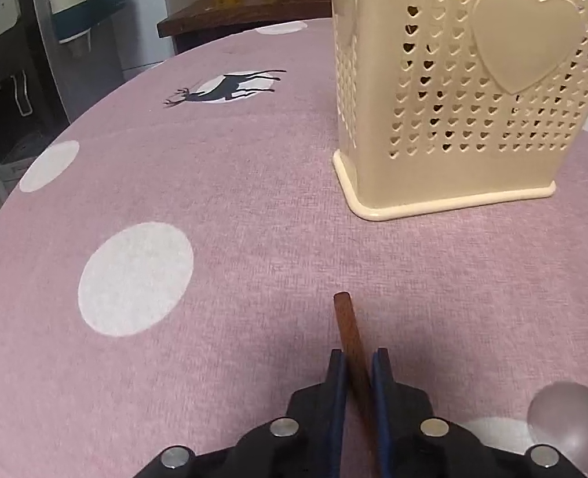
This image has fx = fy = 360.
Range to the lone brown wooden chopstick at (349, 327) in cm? 13.3 cm
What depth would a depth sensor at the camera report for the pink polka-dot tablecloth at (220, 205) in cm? 19.2 cm
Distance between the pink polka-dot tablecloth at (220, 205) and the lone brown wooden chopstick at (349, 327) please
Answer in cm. 10.0 cm
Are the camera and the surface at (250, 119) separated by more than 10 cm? Yes
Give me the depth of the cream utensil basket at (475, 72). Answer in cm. 11.5 cm
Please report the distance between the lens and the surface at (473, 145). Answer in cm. 14.5 cm
